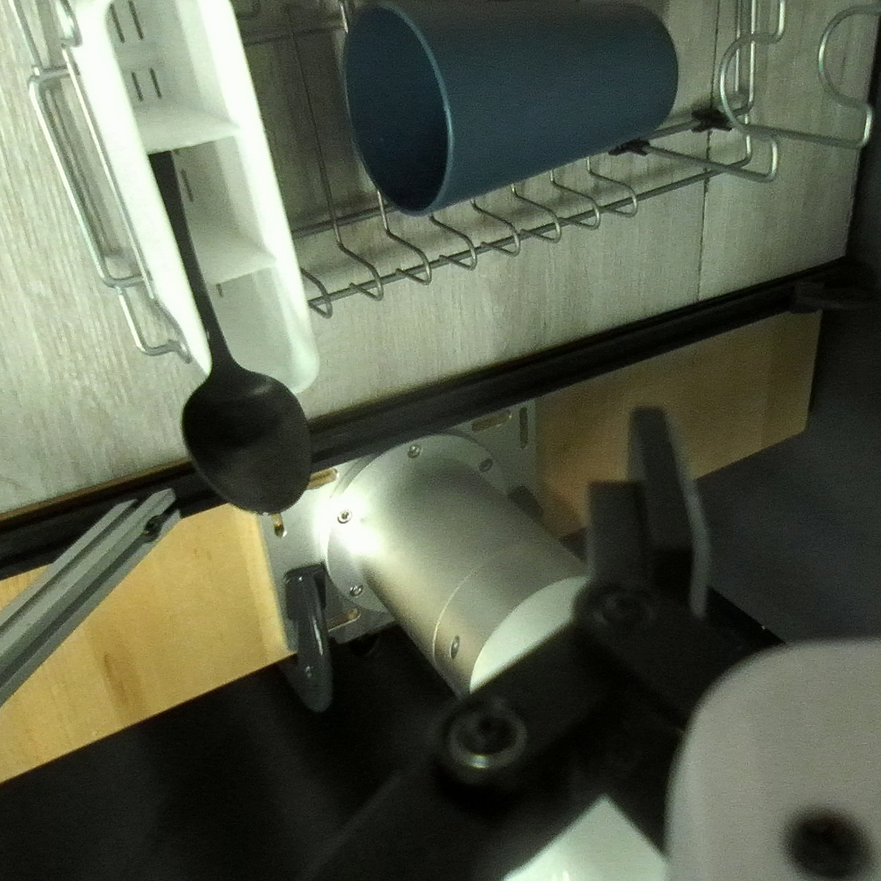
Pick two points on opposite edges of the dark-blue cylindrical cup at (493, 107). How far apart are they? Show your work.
Actual span ≈ 15.7 cm
Edges: (347, 107), (670, 107)
Span in the image = 670 − 347 = 323 px
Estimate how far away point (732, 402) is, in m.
0.701
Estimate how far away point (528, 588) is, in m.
0.430
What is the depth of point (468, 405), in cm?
54.0
